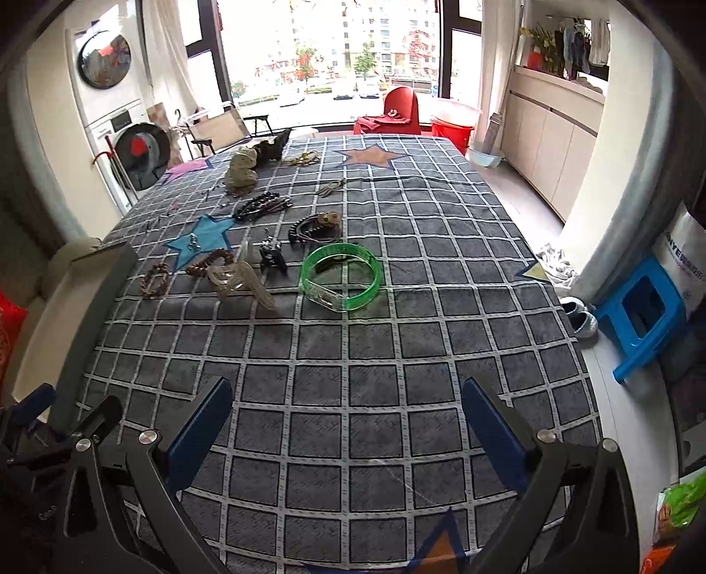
(1) Which one is more distant from the lens: the spot at pixel (217, 417) or the spot at pixel (452, 492)?
Solution: the spot at pixel (452, 492)
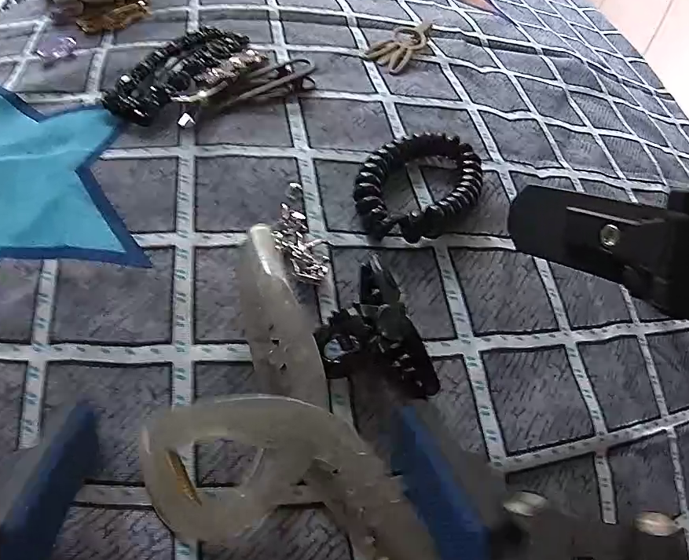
(2) Which one is more distant from the lens: the spot at pixel (282, 212) or the spot at pixel (243, 343)?
Solution: the spot at pixel (282, 212)
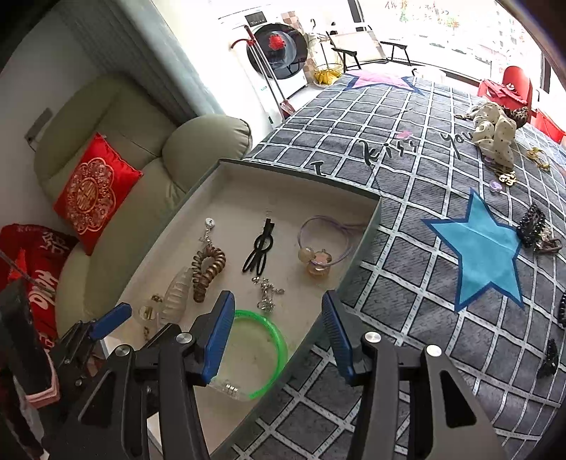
(3) Which one is more distant from the lens: the spot at pixel (217, 156) or the spot at pixel (296, 416)?
Solution: the spot at pixel (217, 156)
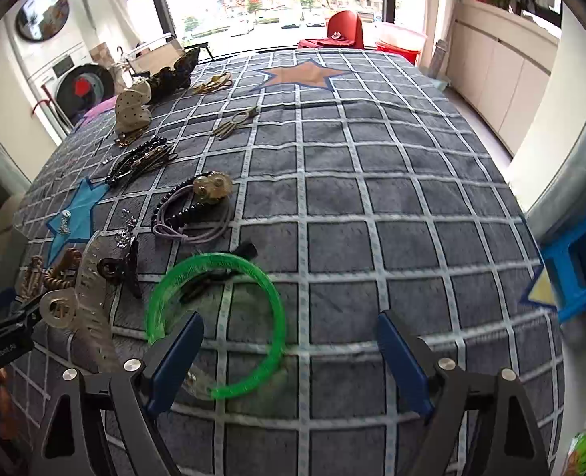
(4) Which one is more distant from the lens: the spot at pixel (358, 334) or the spot at pixel (174, 91)?
Solution: the spot at pixel (174, 91)
